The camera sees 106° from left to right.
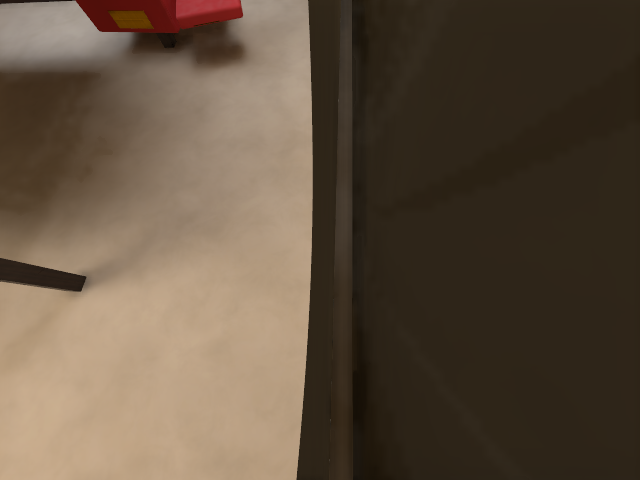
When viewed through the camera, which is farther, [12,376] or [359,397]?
[12,376]

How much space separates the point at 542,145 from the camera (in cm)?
9.3

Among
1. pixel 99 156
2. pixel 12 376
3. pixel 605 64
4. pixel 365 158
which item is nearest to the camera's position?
pixel 605 64

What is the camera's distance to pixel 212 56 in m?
1.614

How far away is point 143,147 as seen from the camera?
136.9 cm

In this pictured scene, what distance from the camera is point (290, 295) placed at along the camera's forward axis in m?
1.039

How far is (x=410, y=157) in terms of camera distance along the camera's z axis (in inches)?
10.21

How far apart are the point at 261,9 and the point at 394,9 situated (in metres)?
2.026

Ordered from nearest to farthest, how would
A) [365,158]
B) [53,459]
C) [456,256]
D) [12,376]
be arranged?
[456,256], [365,158], [53,459], [12,376]

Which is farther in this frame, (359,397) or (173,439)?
(173,439)

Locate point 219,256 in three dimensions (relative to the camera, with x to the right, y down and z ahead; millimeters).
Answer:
(-463, 76, 1117)

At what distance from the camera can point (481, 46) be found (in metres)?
0.134

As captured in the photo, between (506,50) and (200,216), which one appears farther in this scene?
(200,216)

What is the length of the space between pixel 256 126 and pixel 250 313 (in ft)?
3.360

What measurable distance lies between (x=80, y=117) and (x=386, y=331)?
2.113 m

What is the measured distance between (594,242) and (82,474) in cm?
146.8

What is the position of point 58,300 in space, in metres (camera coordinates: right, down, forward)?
(-1.169, 0.271, 1.083)

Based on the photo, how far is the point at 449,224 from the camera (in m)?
0.167

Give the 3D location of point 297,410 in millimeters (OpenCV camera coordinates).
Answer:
(-83, 627, 892)

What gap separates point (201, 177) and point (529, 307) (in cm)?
142.2

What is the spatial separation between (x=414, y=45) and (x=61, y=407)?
1.545m

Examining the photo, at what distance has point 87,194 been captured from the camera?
1.276m

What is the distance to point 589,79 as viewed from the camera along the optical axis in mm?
76
